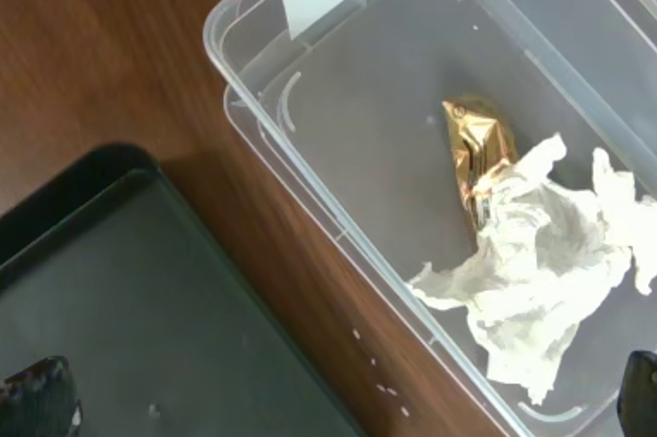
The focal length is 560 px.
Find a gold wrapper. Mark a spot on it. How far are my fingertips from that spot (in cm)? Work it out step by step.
Where the fingertips would meet: at (348, 384), depth ≈ 9.5 cm
Gold wrapper: at (480, 136), depth ≈ 33.1 cm
Forward = object depth − fingertip depth = 33.1 − 9.5 = 23.6 cm
Right of the fingertips ≈ 7.6 cm
Down from the fingertips ≈ -6.3 cm
Total distance = √(forward² + right² + down²) = √(23.6² + 7.6² + (-6.3)²) = 25.6 cm
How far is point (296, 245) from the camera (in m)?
0.35
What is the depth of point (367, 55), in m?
0.36
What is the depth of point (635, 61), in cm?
31.4
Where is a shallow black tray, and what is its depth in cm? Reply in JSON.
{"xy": [95, 281], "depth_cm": 33.6}
